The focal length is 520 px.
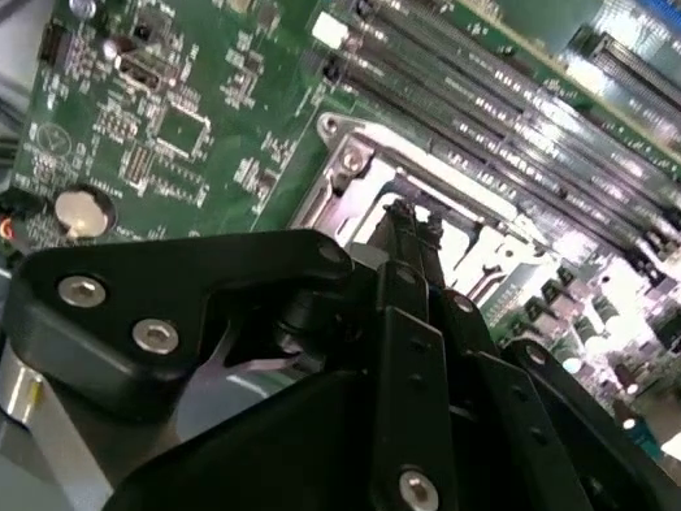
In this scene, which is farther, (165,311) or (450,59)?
(450,59)

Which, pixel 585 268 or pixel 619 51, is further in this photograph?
pixel 585 268

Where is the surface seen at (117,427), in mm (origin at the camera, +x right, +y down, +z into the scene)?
(-30, 23, 69)

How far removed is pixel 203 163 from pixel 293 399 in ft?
0.45

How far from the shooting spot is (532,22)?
16.3 cm

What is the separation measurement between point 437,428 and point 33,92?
187mm

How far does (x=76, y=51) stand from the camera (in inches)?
7.06

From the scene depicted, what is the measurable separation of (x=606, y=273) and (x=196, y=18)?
0.583 feet

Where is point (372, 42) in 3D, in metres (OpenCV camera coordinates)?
(0.010, -0.068, 0.166)

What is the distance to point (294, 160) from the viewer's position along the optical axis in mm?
191

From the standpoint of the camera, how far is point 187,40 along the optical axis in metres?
0.17

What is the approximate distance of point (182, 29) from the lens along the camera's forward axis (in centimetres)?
17.3

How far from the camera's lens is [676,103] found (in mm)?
162

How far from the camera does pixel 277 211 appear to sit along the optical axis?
0.20 metres

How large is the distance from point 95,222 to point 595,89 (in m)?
0.19

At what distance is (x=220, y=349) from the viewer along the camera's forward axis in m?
0.10

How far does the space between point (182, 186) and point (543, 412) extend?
156 mm

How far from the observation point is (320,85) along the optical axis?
178mm

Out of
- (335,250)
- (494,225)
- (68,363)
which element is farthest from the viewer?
(494,225)

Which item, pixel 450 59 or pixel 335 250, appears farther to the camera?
pixel 450 59

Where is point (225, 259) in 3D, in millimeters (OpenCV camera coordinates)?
(-21, 1, 95)

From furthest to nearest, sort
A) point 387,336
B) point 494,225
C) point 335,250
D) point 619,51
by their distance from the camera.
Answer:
point 494,225 → point 619,51 → point 335,250 → point 387,336

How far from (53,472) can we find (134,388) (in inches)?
0.72
